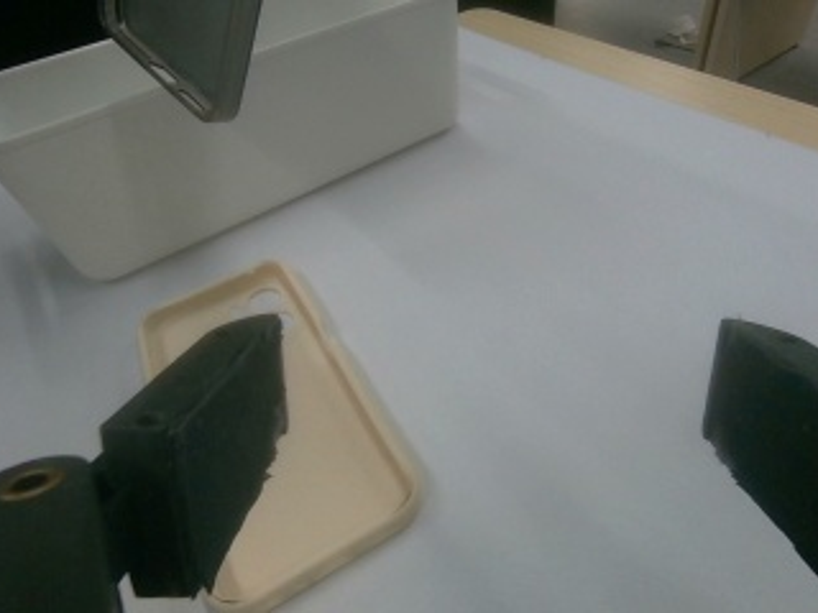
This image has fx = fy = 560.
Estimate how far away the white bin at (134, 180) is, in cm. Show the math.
Actual size ≈ 25.4 cm
Edges: (9, 189), (454, 55)
Size in the image = √((454 − 9)² + (189 − 55)²) = 465 px
Distance from the camera = focal length × actual size ÷ size in the image = 560 × 25.4 ÷ 465 = 30.6 cm
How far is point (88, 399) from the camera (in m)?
0.258
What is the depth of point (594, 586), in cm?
18.3
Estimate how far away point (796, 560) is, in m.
0.181
